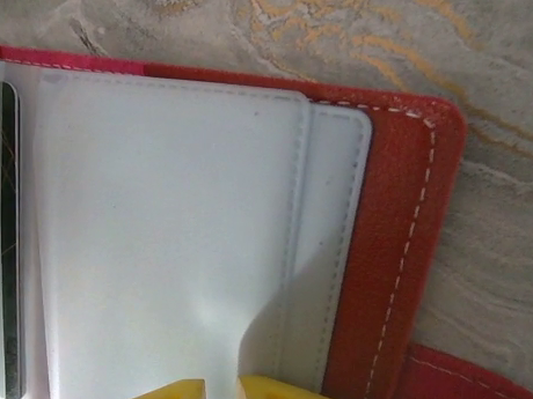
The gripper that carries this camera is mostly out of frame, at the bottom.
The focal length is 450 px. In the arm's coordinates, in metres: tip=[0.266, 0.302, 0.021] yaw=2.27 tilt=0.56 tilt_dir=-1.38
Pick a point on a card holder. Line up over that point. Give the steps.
Card holder: at (403, 239)
Where the gripper would land: (224, 398)
Gap right in the picture ≈ 0.033 m
Gap up in the picture ≈ 0.036 m
Picture right, in the arm's axes = (cos(yaw), sin(yaw)) = (cos(2.27), sin(2.27)) = (-0.644, 0.765)
Picture up, in the arm's axes = (-sin(yaw), cos(yaw)) = (-0.765, -0.644)
Move = gap right × picture right + gap up × picture up = 0.033 × (-0.644, 0.765) + 0.036 × (-0.765, -0.644) = (-0.049, 0.002) m
Target = tip + move = (0.266, 0.302) + (-0.049, 0.002) = (0.217, 0.304) m
Length of the move = √((-0.049)² + 0.002²) = 0.049 m
Lined up already (within 0.02 m)? 0.049 ≥ 0.02, so no
